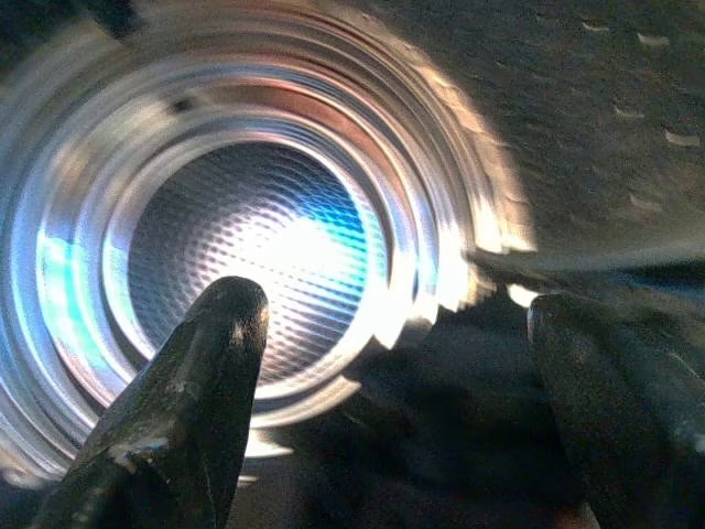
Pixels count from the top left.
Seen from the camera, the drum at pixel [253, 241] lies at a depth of 516 mm.
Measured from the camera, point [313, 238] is 516 mm away.
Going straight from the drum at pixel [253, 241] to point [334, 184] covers 114 mm.
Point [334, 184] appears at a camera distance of 519 mm.
